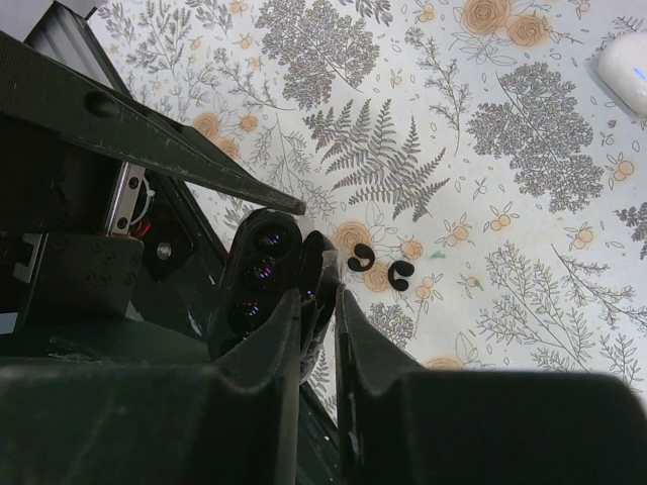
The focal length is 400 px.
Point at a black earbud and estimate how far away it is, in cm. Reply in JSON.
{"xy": [362, 252], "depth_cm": 36.4}
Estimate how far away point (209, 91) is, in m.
0.447
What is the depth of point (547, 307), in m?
0.317
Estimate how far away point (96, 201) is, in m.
0.178
